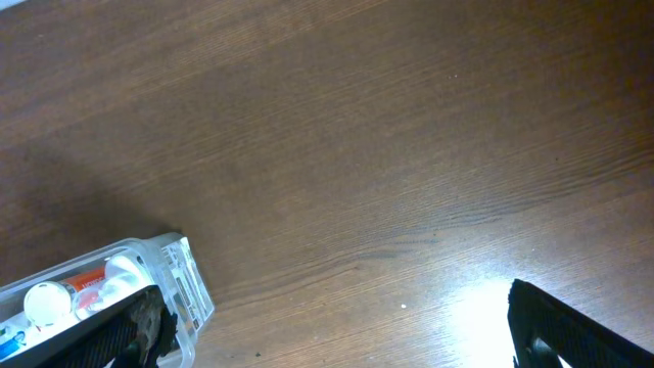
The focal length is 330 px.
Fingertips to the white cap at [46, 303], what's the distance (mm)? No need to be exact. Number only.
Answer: 268
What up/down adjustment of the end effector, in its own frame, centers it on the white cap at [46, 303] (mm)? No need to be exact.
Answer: 116 down
